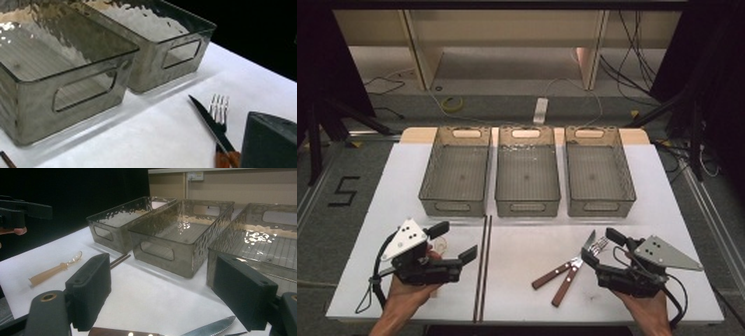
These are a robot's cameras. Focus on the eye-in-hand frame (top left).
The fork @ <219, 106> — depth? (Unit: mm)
That's 427 millimeters.
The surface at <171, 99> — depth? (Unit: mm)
That's 411 millimeters.
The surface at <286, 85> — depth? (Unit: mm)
That's 548 millimeters.
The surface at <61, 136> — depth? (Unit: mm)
That's 290 millimeters.
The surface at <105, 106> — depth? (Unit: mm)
That's 341 millimeters.
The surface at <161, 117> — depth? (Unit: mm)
That's 370 millimeters.
